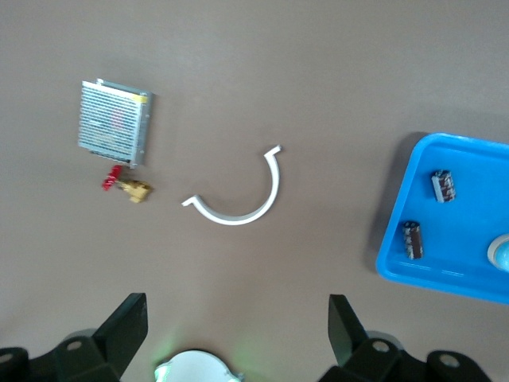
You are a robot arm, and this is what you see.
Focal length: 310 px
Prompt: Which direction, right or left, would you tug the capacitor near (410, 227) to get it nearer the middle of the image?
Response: left

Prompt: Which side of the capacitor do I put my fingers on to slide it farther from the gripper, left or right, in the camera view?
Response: left

